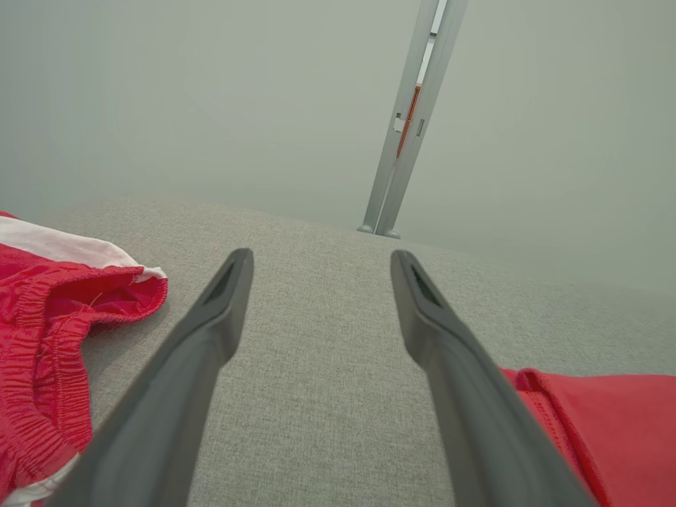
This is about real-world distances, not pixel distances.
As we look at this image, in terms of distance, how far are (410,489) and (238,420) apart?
11.0 centimetres

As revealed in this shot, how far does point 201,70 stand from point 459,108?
1.761ft

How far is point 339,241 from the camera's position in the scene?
1.482ft

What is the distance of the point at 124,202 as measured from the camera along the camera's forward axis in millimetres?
437

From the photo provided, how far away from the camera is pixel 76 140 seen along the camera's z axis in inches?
28.33

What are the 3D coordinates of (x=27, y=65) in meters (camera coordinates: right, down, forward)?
(-0.653, -0.398, 0.639)

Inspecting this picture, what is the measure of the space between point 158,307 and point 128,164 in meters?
0.656

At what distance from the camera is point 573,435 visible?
0.653ft

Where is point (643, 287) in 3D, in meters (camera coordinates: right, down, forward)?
(0.809, 0.090, 0.951)

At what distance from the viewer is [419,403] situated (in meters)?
0.255

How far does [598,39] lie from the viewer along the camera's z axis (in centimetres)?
66.5

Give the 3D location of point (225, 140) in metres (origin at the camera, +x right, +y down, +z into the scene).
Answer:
(-0.248, -0.251, 0.737)

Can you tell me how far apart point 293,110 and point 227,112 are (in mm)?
140

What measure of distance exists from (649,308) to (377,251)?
37.9 cm

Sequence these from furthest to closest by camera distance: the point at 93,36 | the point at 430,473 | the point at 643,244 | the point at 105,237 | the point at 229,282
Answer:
1. the point at 643,244
2. the point at 93,36
3. the point at 105,237
4. the point at 430,473
5. the point at 229,282

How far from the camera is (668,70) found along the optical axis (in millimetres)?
694

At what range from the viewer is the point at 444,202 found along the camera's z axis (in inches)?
32.38

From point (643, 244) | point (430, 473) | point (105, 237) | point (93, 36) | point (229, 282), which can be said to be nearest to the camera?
point (229, 282)

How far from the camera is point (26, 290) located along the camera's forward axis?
0.195 metres

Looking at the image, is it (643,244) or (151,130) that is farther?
(643,244)

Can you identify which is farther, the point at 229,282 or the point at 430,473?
the point at 430,473

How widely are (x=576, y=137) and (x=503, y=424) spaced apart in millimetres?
889

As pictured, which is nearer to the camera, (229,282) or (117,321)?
(229,282)
